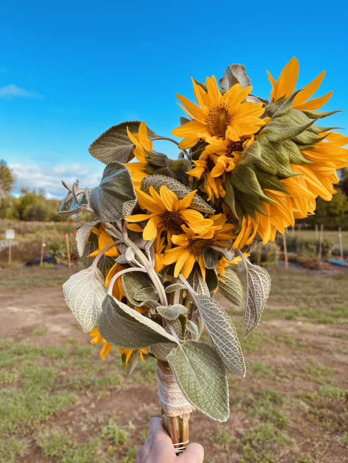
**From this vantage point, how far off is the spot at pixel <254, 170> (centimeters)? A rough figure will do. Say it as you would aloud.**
Seventy-eight centimetres

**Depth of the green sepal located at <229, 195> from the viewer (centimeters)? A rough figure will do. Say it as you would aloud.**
Seventy-nine centimetres

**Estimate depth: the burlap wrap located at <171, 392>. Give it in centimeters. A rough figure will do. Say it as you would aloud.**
Ninety-eight centimetres

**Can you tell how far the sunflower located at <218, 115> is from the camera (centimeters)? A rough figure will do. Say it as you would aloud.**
Eighty-three centimetres

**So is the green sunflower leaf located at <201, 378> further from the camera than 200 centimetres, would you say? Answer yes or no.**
No

